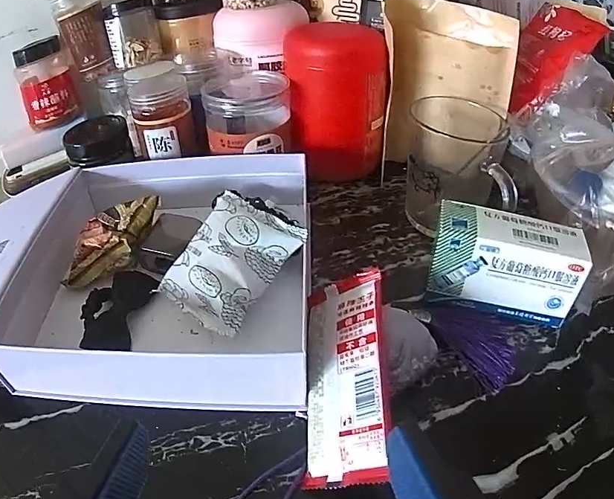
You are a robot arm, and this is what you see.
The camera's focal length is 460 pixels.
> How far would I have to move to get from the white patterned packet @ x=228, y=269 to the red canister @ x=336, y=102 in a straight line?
From the white patterned packet @ x=228, y=269 to the red canister @ x=336, y=102 it is 20.7 centimeters.
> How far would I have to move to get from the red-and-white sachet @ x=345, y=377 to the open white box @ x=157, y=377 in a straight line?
From the red-and-white sachet @ x=345, y=377 to the open white box @ x=157, y=377 it is 11.5 centimeters.
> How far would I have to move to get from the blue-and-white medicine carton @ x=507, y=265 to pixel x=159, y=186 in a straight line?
From the blue-and-white medicine carton @ x=507, y=265 to pixel x=159, y=186 it is 32.4 centimeters.
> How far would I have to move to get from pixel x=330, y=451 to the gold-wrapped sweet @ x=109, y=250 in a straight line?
From pixel x=330, y=451 to the gold-wrapped sweet @ x=109, y=250 it is 23.9 centimeters.
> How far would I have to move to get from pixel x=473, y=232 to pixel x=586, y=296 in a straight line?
From pixel x=473, y=232 to pixel x=586, y=296 it is 13.8 centimeters.
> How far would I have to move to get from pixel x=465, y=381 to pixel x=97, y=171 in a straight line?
From pixel x=465, y=381 to pixel x=97, y=171 it is 38.3 centimeters.
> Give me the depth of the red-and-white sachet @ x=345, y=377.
The distance from the camera to the red-and-white sachet @ x=345, y=377 is 26.7 centimeters.
